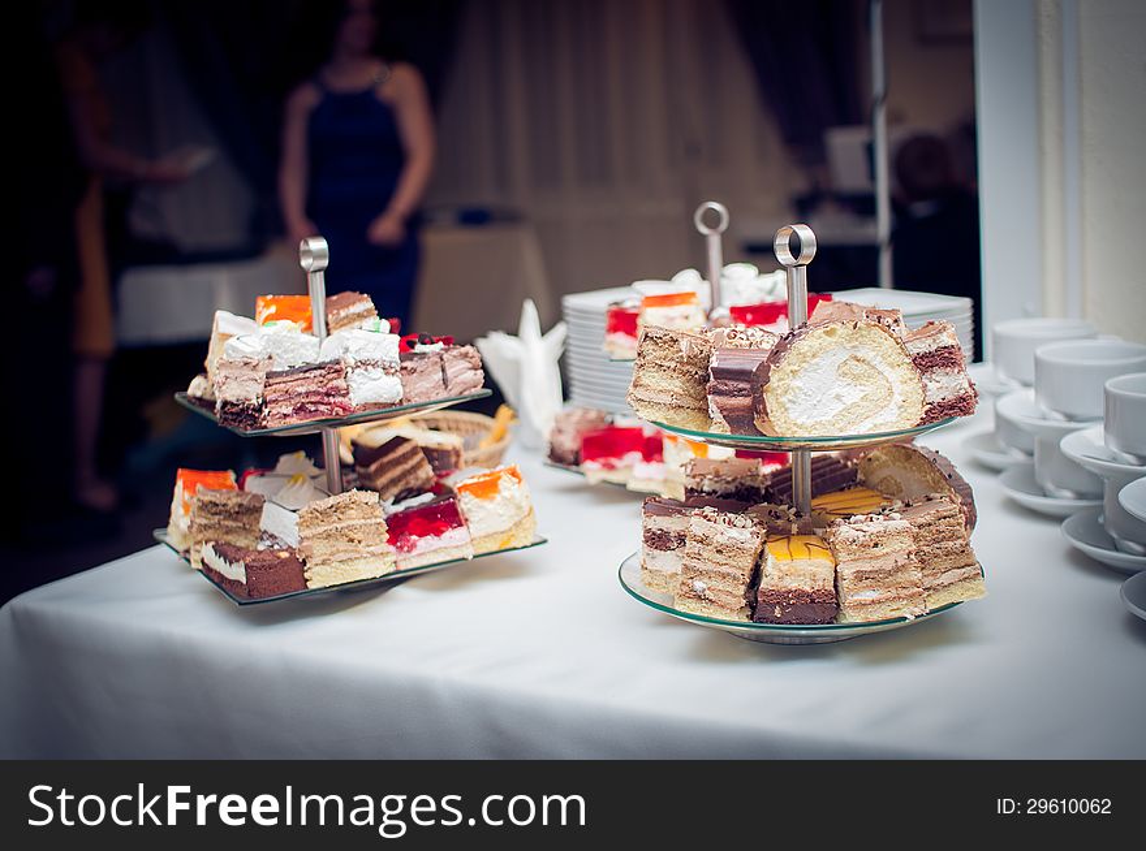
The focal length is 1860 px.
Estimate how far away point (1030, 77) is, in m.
1.650
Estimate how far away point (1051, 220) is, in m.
1.664
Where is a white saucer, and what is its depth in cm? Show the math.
Position in the image: (1034, 415)
Endpoints: (998, 402), (1101, 424)
Apparent size = sqrt((1101 - 998)**2 + (424 - 402)**2) = 105 px
True size ~ 7.1 cm
Depth = focal length * true size / apparent size = 1860 * 7.1 / 105 = 125.8 cm
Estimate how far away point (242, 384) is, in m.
1.122
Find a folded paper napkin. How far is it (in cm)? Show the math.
Position in the image: (528, 372)
Endpoints: (522, 302), (538, 448)
Apparent size = sqrt((538 - 522)**2 + (448 - 302)**2) = 147 px
True size ~ 12.0 cm
Depth = focal length * true size / apparent size = 1860 * 12.0 / 147 = 151.8 cm
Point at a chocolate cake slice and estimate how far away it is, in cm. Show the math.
Position in the image: (254, 570)
Endpoints: (203, 561), (305, 579)
Apparent size = sqrt((305 - 203)**2 + (579 - 561)**2) = 104 px
True size ~ 6.2 cm
Depth = focal length * true size / apparent size = 1860 * 6.2 / 104 = 110.9 cm
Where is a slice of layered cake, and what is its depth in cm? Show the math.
Position in the image: (838, 383)
Endpoints: (753, 389), (918, 376)
Apparent size = sqrt((918 - 753)**2 + (389 - 376)**2) = 166 px
True size ~ 9.0 cm
Depth = focal length * true size / apparent size = 1860 * 9.0 / 166 = 100.8 cm
